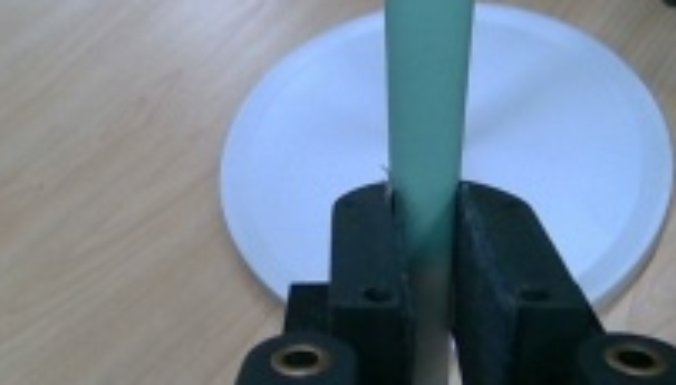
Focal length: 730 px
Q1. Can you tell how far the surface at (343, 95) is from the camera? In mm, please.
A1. 369 millimeters.

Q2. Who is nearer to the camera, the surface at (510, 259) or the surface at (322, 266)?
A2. The surface at (510, 259).

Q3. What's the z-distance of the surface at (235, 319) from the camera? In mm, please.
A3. 312 millimeters.

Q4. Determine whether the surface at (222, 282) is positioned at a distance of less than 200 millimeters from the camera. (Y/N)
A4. N.

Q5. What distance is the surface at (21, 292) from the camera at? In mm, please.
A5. 337 millimeters.

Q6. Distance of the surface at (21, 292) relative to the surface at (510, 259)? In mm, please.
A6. 305 millimeters.

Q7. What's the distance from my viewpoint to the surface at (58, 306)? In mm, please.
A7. 329 millimeters.

